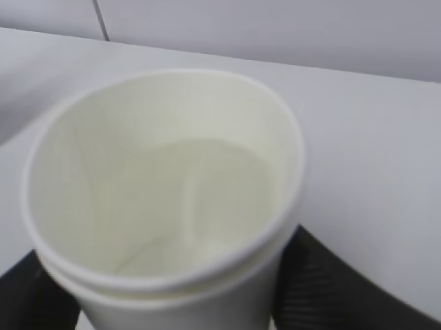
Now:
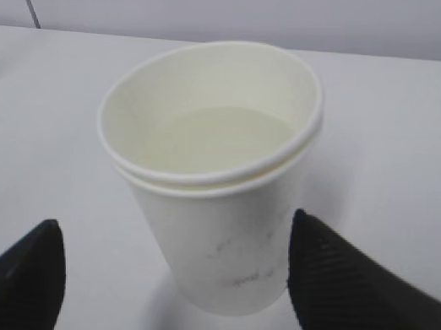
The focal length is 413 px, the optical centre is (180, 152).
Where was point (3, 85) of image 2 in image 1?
[69, 104]
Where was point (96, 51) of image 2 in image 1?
[162, 68]
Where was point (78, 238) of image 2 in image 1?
hidden
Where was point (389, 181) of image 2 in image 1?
out of view
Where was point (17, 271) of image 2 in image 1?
on the gripper
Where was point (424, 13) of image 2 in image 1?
out of view
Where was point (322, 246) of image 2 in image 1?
on the gripper
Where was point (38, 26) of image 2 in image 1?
[106, 38]
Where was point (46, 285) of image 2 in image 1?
on the gripper
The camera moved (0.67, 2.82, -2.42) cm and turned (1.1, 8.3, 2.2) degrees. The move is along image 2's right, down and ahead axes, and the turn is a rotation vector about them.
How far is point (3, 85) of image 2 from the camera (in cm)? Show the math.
Same point in image 1: (69, 104)
Lens distortion: small
Corrected for the turn = (69, 104) rotated by (-1.1, -8.3, -2.2) degrees = (0, 115)
Disparity in y = 115 - 85 = 30 px
Pixels from centre = 115 - 152 = -37 px
Depth = (focal length × move down - pixels from centre × move ahead) / disparity = (413 × 2.82 - (-37) × (-2.42)) / 30 = (1164.66 - 89.54) / 30 = 1075.12 / 30 = 35.8 cm
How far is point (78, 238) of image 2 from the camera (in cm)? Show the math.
Same point in image 1: hidden, so can't triangulate
Estimated depth ≈ 21.0 cm
